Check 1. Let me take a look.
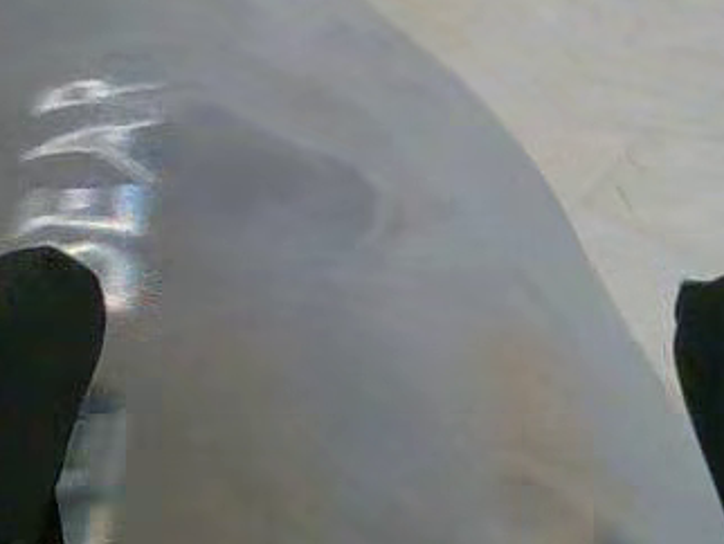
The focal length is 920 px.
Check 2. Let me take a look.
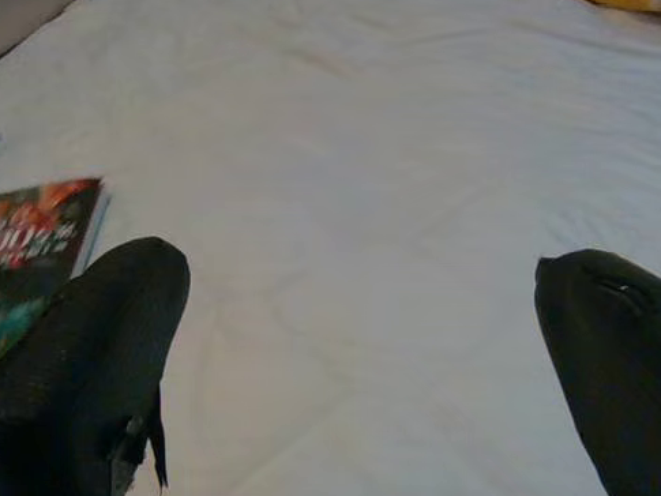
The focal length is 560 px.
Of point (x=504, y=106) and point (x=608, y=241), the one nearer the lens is point (x=608, y=241).
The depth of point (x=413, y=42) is sixty-nine centimetres.
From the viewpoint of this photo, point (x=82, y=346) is seven centimetres away.
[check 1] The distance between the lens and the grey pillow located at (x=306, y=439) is thirteen centimetres.
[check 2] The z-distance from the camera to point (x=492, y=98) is fifty-six centimetres.
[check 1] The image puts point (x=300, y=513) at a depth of thirteen centimetres.
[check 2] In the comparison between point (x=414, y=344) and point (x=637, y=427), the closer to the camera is point (x=637, y=427).
